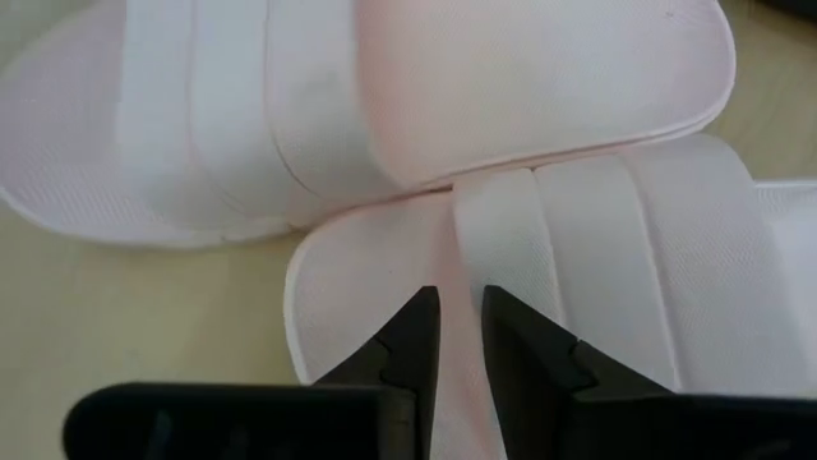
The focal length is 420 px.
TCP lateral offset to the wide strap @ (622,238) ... right 2 inches
